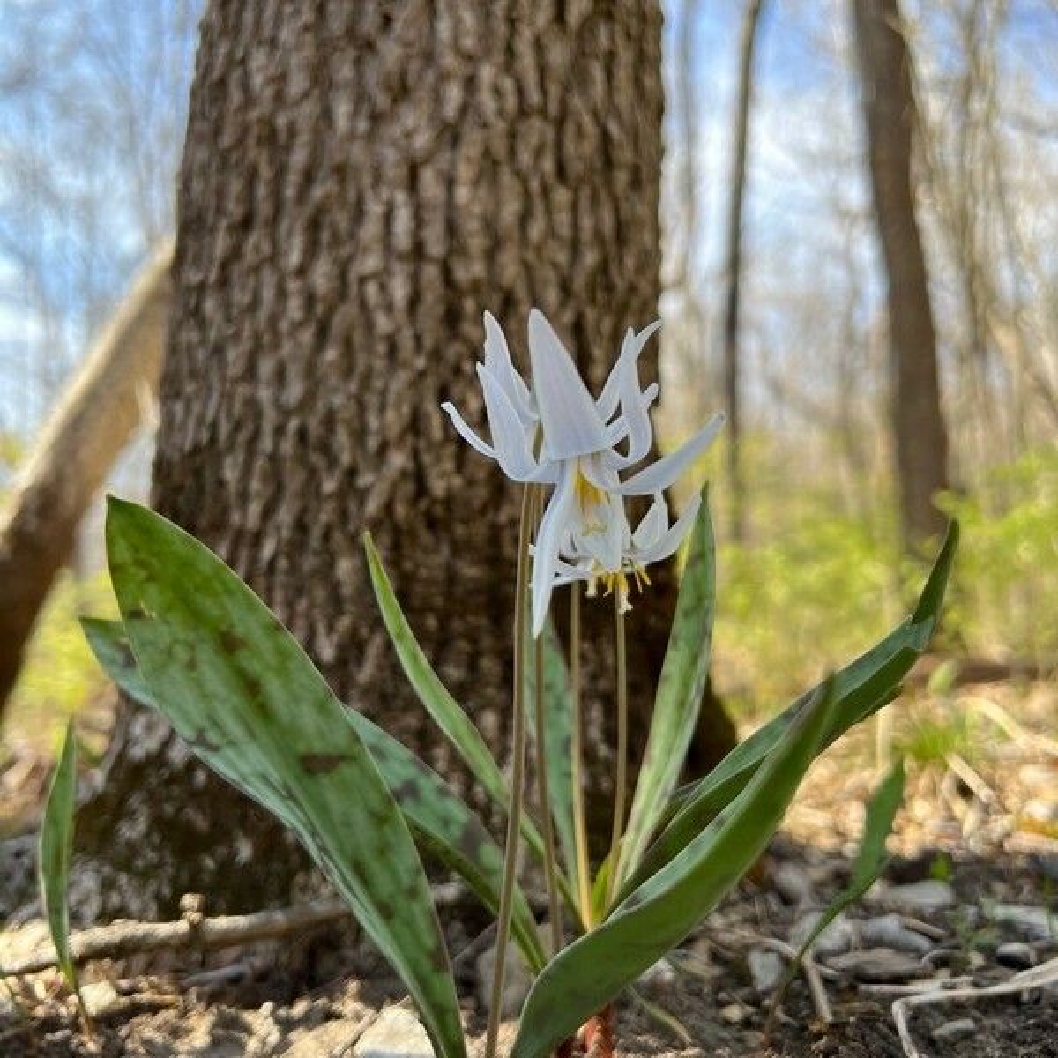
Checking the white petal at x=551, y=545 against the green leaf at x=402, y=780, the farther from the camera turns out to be the green leaf.
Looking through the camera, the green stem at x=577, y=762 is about 42.6 cm away.
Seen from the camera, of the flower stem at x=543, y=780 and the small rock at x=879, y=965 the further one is the small rock.
